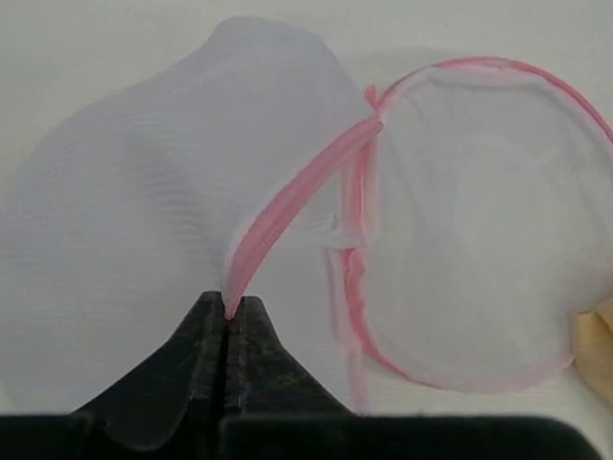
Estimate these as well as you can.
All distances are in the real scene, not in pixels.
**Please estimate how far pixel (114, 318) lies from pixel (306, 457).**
Approximately 26.3 cm.

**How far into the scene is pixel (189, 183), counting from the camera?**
Approximately 28.4 cm.

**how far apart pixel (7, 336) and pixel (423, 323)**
Approximately 20.4 cm.

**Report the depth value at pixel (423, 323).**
Approximately 30.8 cm.

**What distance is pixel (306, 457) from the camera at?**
Approximately 3.2 cm.

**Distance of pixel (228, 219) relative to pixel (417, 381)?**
Approximately 12.4 cm.

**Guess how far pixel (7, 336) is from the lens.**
Approximately 28.2 cm.

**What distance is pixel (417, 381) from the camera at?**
Approximately 30.7 cm.

